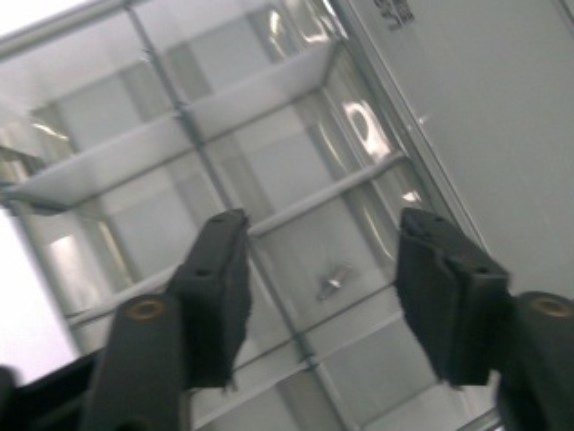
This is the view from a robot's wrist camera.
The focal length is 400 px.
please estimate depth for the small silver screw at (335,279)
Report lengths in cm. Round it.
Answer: 18 centimeters from the camera.
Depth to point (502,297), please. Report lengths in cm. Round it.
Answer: It's about 7 centimeters away.
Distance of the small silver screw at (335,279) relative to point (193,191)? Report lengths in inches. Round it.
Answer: ~3 inches
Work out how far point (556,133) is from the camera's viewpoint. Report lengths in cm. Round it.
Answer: Point (556,133) sits about 18 centimeters away.
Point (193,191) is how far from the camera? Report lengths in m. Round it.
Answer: Point (193,191) sits about 0.17 meters away.
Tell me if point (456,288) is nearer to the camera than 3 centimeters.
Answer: no
